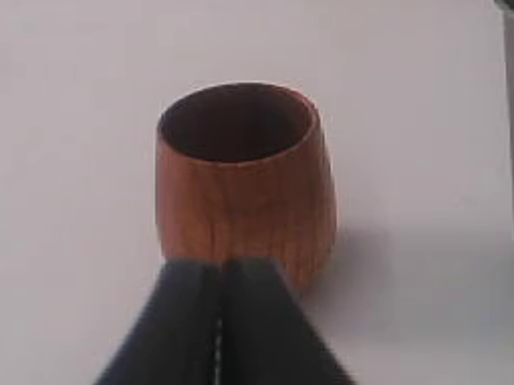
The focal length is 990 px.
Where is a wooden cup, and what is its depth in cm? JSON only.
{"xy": [242, 166], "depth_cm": 38.0}
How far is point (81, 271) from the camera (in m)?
0.449
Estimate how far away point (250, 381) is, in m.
0.089
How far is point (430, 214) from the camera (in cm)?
46.3
